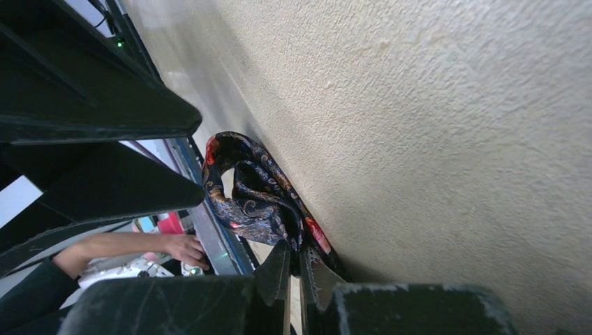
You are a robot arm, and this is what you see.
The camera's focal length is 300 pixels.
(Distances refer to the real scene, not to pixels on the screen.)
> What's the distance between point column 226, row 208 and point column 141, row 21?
Close to 29.0 cm.
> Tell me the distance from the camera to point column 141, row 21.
32.3 cm.
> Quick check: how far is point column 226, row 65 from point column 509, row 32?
13.4 cm or so.
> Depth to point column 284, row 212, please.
14.0 cm, roughly.
